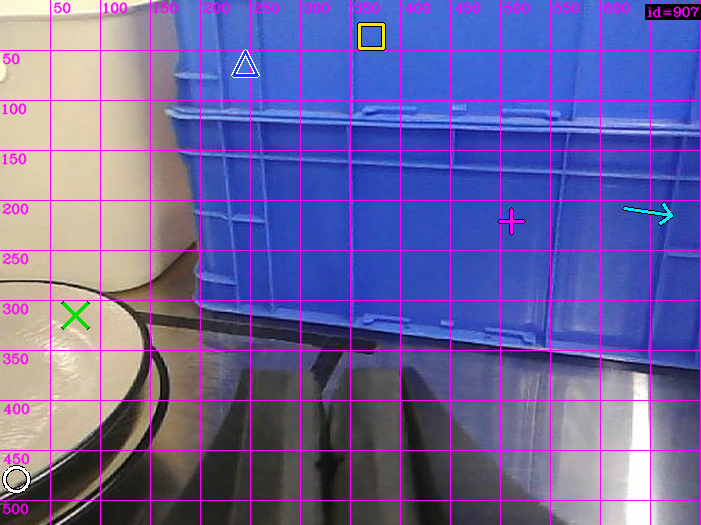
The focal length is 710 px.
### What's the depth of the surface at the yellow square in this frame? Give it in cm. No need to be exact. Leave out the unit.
44

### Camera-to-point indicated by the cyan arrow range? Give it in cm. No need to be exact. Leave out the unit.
44

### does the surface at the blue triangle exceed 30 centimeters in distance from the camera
Yes

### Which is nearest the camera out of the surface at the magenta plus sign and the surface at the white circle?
surface at the white circle

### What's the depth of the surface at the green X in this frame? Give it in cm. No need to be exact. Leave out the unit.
46

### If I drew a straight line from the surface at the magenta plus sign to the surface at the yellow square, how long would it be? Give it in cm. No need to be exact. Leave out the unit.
15

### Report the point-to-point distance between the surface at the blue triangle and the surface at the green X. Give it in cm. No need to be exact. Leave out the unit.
20

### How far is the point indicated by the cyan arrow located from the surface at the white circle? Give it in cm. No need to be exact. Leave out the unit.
39

